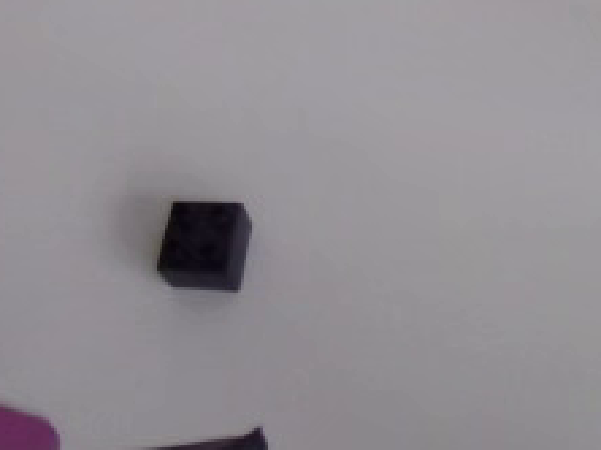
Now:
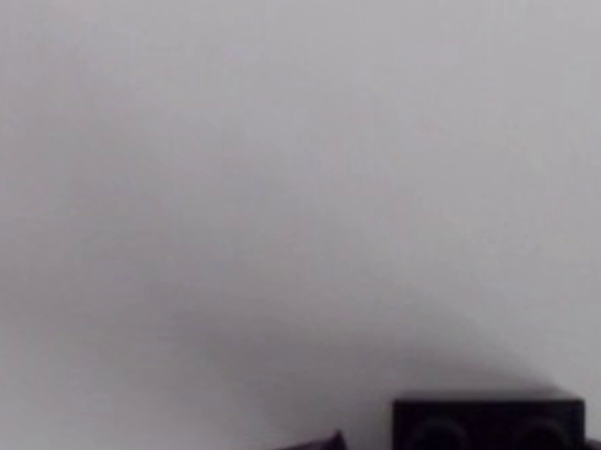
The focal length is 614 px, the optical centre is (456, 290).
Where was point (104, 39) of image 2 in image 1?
[100, 83]
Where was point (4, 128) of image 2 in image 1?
[43, 116]
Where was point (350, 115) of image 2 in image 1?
[194, 120]
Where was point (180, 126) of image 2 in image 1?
[126, 121]
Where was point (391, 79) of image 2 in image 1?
[214, 107]
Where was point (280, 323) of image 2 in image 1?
[147, 197]
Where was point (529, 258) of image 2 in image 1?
[251, 175]
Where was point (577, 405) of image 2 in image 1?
[242, 209]
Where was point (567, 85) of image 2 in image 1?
[284, 109]
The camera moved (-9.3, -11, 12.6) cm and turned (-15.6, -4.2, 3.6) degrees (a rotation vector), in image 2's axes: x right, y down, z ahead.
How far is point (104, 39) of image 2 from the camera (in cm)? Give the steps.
Match in image 1: (100, 83)
Lens distortion: too large to triangulate
Depth ~ 12.8 cm
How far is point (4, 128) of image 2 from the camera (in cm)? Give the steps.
Match in image 1: (43, 116)
Lens distortion: too large to triangulate
Depth ~ 12.7 cm
